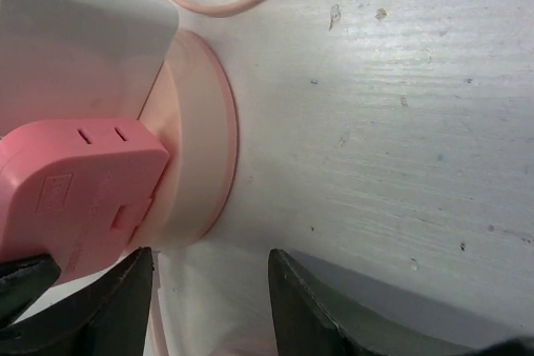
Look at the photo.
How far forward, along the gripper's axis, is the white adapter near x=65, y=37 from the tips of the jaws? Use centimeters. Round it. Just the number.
3

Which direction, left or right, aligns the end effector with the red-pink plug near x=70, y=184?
left

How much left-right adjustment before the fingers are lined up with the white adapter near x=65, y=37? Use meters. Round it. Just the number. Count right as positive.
-0.04

